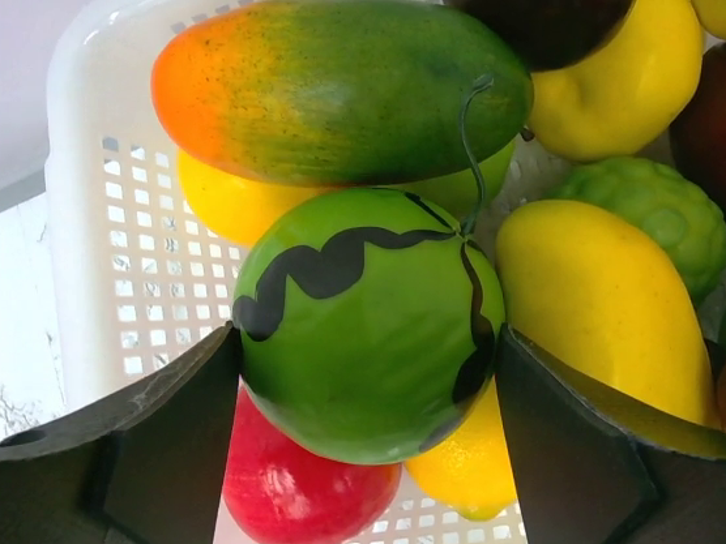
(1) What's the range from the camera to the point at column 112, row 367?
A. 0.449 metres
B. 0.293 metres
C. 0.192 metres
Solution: C.
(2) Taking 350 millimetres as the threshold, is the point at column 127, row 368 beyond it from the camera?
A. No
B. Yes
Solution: A.
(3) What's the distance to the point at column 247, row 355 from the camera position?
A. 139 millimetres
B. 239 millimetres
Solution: A.
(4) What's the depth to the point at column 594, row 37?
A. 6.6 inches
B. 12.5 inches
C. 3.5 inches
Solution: A.
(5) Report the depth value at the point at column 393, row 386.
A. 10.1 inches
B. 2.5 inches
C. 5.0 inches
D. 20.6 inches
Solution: C.
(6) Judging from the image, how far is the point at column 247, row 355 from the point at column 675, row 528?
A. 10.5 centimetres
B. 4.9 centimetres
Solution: A.
